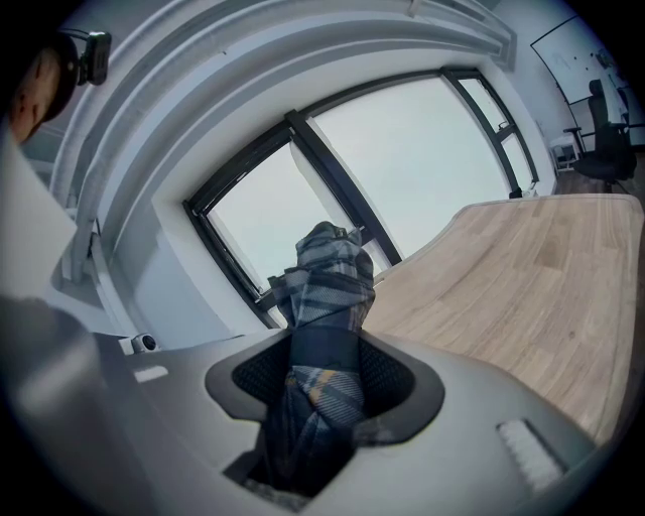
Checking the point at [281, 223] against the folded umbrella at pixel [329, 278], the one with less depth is the folded umbrella at pixel [329, 278].
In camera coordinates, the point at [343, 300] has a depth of 8.6 centimetres.
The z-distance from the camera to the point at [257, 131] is 73.0 centimetres.
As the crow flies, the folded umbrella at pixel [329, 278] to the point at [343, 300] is 1.5 centimetres.
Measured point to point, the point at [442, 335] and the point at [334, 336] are 31.5 centimetres apart.
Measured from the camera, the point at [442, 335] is 24.5 centimetres away.
